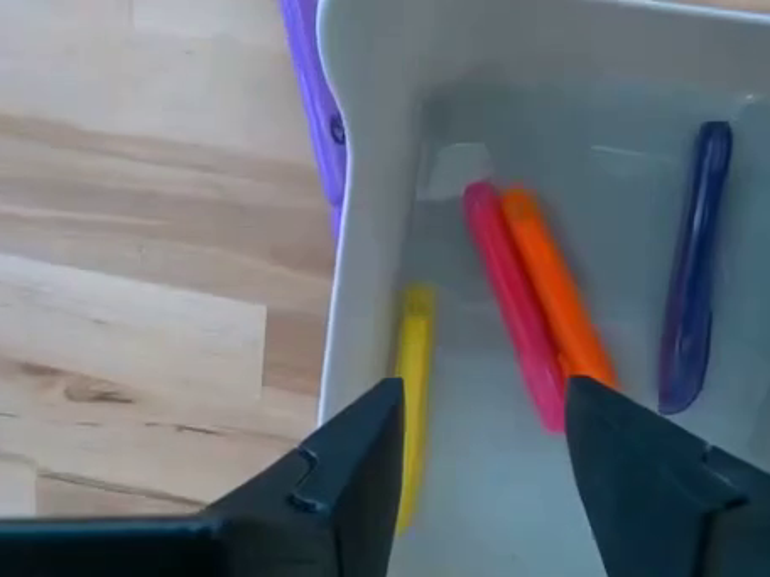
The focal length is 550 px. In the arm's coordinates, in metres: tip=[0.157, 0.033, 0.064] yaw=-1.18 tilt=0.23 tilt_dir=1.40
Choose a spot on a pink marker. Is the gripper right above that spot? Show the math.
Pink marker: at (520, 311)
Spot straight below the gripper: (515, 307)
Offset right in the image ≈ 0.002 m
Offset up in the image ≈ -0.002 m
Image right, in the arm's axes = (cos(yaw), sin(yaw)) = (cos(-1.18), sin(-1.18)) = (0.381, -0.925)
Image up, in the arm's axes = (-sin(yaw), cos(yaw)) = (0.925, 0.381)
Move = offset right × image right + offset up × image up = 0.002 × (0.381, -0.925) + (-0.002) × (0.925, 0.381) = (-0.001, -0.003) m
Target = tip + move = (0.157, 0.033) + (-0.001, -0.003) = (0.156, 0.030) m
Length of the move = √((-0.001)² + (-0.003)²) = 0.003 m
Lined up (within 0.02 m)? 0.003 < 0.02, so yes
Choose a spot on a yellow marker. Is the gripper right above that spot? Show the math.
Yellow marker: at (419, 297)
Spot straight below the gripper: (515, 307)
Offset right in the image ≈ -0.033 m
Offset up in the image ≈ 0.001 m
Image right, in the arm's axes = (cos(yaw), sin(yaw)) = (cos(-1.18), sin(-1.18)) = (0.381, -0.925)
Image up, in the arm's axes = (-sin(yaw), cos(yaw)) = (0.925, 0.381)
Move = offset right × image right + offset up × image up = -0.033 × (0.381, -0.925) + 0.001 × (0.925, 0.381) = (-0.012, 0.031) m
Target = tip + move = (0.157, 0.033) + (-0.012, 0.031) = (0.145, 0.064) m
Length of the move = √((-0.012)² + 0.031²) = 0.033 m
Lined up (within 0.02 m)? 0.033 ≥ 0.02, so no
